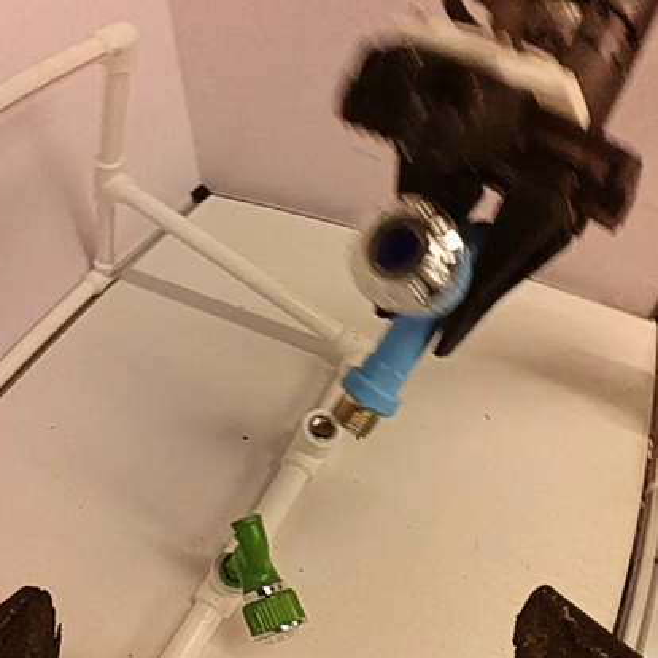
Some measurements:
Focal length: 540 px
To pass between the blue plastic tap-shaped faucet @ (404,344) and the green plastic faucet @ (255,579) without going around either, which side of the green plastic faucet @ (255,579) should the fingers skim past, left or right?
Right
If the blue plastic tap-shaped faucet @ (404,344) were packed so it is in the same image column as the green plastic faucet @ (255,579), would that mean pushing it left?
Yes
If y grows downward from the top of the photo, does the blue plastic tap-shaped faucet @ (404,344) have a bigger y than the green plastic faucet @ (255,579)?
No
